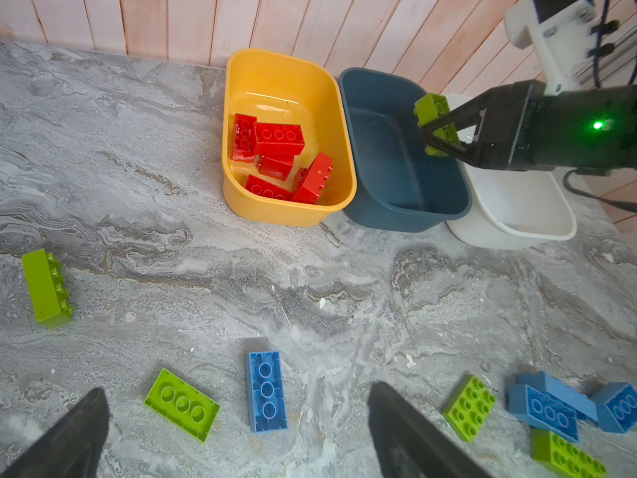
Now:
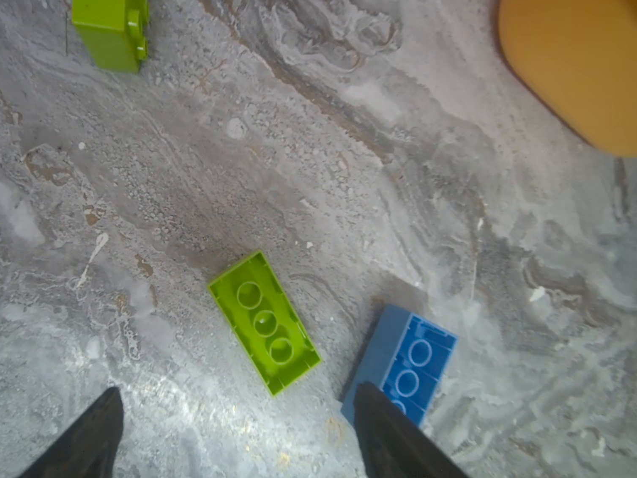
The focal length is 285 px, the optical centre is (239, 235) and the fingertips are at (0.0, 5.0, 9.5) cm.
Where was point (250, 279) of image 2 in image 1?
[165, 385]
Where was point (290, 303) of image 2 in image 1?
[192, 385]
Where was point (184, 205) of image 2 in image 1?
[118, 369]
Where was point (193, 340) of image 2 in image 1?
[150, 441]
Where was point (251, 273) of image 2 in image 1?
[164, 382]
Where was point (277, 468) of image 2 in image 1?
out of view
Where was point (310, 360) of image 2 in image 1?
[216, 409]
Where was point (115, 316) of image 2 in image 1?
[100, 455]
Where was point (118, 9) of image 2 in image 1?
[55, 304]
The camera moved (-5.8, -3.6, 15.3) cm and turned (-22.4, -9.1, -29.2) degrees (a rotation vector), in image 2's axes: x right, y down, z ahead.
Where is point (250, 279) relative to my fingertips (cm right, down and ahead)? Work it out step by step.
Same point in image 1: (165, 385)
Lens distortion: small, but non-square pixels can throw off triangulation
Depth: about 14.2 cm
Right of the camera = (x - centre x) * depth / focal length = (250 - 239) * 14.2 / 285 = 0.5 cm
Down from the camera = (y - centre y) * depth / focal length = (279 - 235) * 14.2 / 285 = 2.2 cm
From the fingertips = (right, down, depth) - fingertips = (0.5, 2.2, 14.2) - (0.0, 5.0, 9.5) = (0.5, -2.8, 4.7) cm
If I closed now, would that point be between the fingertips? no
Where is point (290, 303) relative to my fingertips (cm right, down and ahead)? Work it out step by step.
Same point in image 1: (192, 385)
Lens distortion: small, but non-square pixels can throw off triangulation
Depth: about 14.2 cm
Right of the camera: about 2.5 cm
Down from the camera: about 3.2 cm
From the fingertips = (right, down, depth) - fingertips = (2.5, 3.2, 14.2) - (0.0, 5.0, 9.5) = (2.5, -1.8, 4.7) cm
If I closed now, would that point be between the fingertips? no
